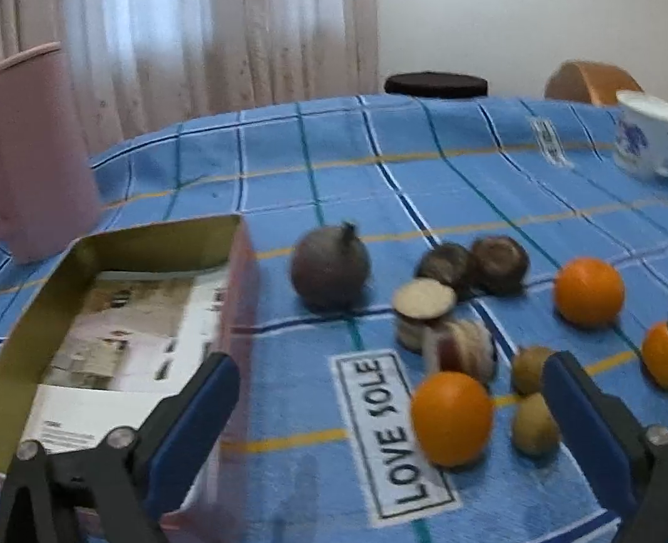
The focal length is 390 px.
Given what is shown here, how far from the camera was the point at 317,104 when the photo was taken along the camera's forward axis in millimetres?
450

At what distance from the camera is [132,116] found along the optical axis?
0.996m

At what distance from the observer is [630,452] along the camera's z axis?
5.4 cm

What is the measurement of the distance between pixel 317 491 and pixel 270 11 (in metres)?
1.716

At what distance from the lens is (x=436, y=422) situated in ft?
0.442

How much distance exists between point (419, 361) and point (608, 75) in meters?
1.582

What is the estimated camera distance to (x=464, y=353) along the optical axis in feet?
0.529

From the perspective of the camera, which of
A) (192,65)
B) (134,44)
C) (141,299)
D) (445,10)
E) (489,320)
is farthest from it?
(445,10)

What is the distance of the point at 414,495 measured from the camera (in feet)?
0.448

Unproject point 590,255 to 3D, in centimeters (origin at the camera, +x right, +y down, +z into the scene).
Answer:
(19.7, -1.0, 24.8)

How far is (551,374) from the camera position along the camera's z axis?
3.76 inches

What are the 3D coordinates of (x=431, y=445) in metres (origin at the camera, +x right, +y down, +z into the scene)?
(0.036, 0.069, 0.136)

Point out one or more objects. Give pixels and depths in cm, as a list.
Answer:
- orange (451,418): 13.3 cm

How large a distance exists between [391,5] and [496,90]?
0.922 meters

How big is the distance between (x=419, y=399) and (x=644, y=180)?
1.467 ft

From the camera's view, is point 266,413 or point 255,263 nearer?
point 266,413

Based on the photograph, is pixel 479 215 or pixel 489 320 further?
pixel 479 215

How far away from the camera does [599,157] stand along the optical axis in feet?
1.364
